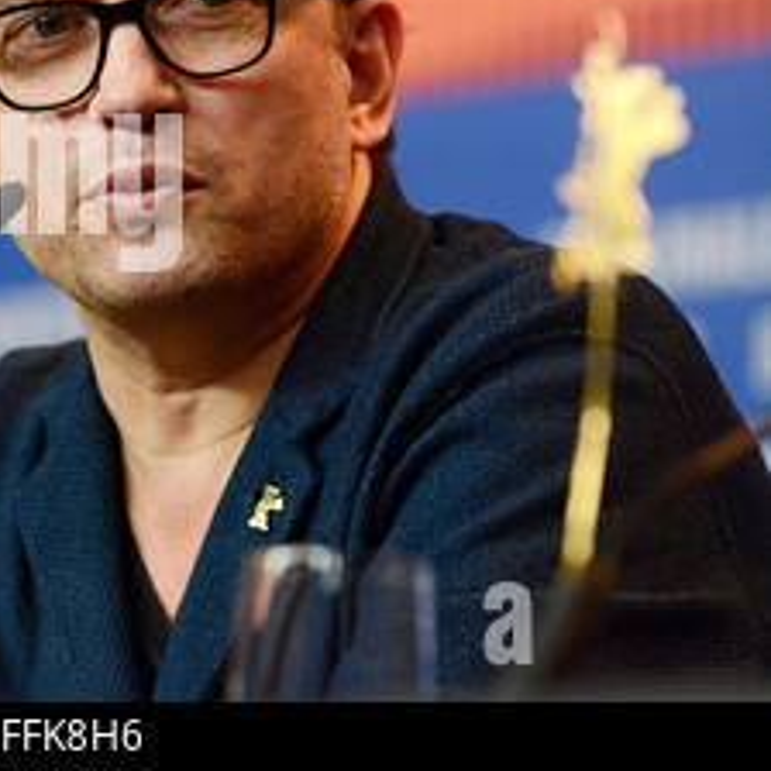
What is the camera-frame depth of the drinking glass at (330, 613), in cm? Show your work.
Edges: (232, 626), (436, 625)
Actual span parallel to the image plane: about 6.1 cm
Span in the image = sqrt((436 - 232)^2 + (626 - 625)^2) = 204 px
Focal length: about 7310 px
Depth = focal length * actual span / span in the image = 7310 * 6.1 / 204 = 218.6 cm
